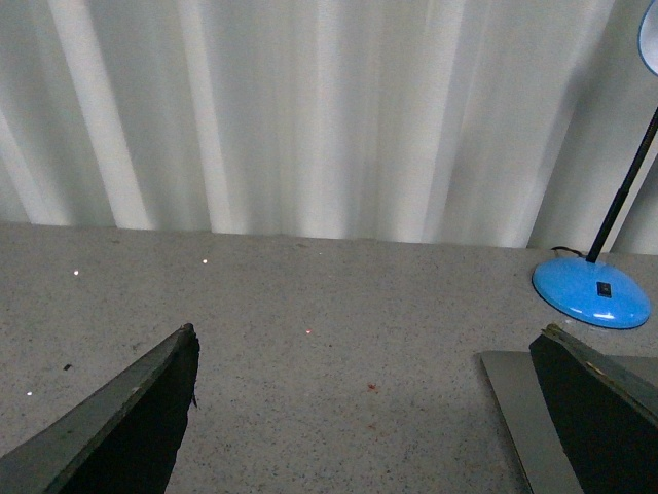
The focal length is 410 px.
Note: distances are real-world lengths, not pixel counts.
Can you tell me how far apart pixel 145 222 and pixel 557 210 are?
0.65 metres

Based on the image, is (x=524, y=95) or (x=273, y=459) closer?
(x=273, y=459)

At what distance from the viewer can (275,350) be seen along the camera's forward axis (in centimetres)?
43.7

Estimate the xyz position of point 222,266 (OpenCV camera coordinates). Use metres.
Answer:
(-0.148, 0.017, 0.573)

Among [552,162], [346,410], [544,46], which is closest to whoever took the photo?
[346,410]

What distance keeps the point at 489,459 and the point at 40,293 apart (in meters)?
0.53

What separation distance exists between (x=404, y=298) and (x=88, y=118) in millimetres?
489

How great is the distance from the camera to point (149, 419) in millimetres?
75

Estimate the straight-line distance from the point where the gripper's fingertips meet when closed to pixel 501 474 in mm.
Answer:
304

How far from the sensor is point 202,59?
506mm

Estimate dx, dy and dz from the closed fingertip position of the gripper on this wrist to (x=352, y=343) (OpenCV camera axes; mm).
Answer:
(17, 77, 350)

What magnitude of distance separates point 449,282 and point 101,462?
1.765 feet

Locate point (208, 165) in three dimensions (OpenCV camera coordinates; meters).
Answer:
(-0.172, -0.126, 0.585)

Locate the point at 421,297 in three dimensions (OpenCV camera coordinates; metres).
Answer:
(0.119, 0.057, 0.529)

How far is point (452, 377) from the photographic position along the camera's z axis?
0.42m

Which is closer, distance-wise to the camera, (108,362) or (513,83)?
(108,362)

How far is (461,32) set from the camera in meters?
0.47

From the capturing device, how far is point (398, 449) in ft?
1.13

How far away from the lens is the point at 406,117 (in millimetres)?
550

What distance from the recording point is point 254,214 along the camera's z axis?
64.2 cm

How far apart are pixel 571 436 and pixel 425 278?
0.49 metres

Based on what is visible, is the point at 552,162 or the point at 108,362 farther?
the point at 552,162

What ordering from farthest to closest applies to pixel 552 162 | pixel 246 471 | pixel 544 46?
pixel 552 162, pixel 544 46, pixel 246 471

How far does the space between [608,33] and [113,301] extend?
67.9 centimetres

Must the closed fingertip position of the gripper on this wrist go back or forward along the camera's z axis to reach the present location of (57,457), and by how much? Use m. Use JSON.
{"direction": "back", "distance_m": 0.042}

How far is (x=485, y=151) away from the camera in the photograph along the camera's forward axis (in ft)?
1.92

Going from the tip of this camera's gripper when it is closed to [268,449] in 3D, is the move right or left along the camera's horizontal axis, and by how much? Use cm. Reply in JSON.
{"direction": "left", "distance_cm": 5.9}
